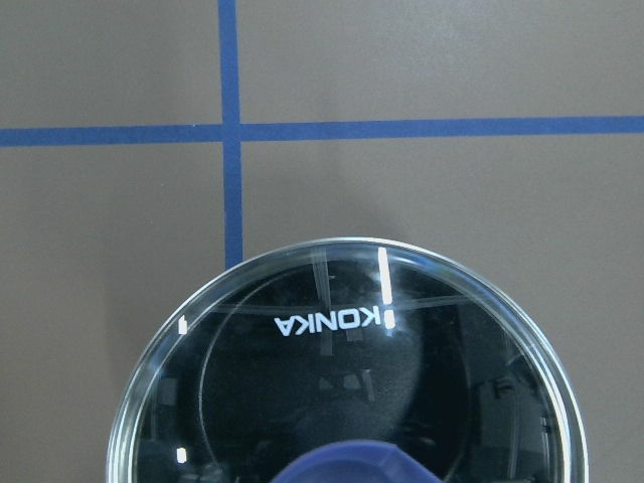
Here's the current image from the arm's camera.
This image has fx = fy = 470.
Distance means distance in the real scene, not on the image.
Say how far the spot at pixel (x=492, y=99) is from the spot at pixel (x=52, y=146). about 9.8 inches
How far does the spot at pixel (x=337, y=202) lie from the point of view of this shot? about 10.4 inches
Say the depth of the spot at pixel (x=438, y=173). about 10.5 inches
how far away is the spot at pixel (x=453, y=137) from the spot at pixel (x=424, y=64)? about 1.8 inches
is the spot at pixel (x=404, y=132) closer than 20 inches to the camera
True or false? true
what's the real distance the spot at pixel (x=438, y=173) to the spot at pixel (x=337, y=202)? about 2.4 inches
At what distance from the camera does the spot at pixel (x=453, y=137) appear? about 10.5 inches
